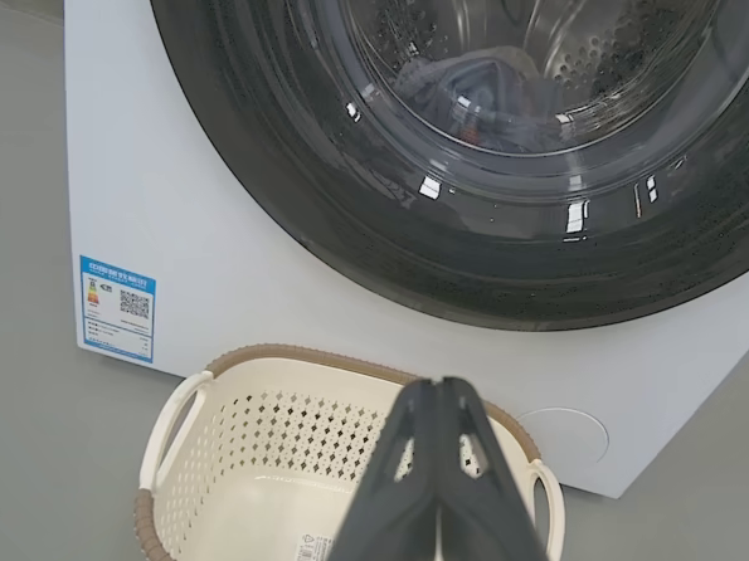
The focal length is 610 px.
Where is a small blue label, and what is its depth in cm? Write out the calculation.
Pixel: (117, 291)
Edges: (82, 308), (153, 311)
Size in the image = √((153 - 82)² + (311 - 308)²) = 71 px
Physical size ≈ 6.5 cm
Depth = focal length × physical size / size in the image = 610 × 6.5 / 71 = 55.8 cm
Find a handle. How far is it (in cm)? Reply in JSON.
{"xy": [200, 379], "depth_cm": 44.0}
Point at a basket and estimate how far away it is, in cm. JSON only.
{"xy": [246, 494], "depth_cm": 52.7}
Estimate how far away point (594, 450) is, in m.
0.61
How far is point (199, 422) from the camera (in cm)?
44.8
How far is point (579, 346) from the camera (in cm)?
52.8
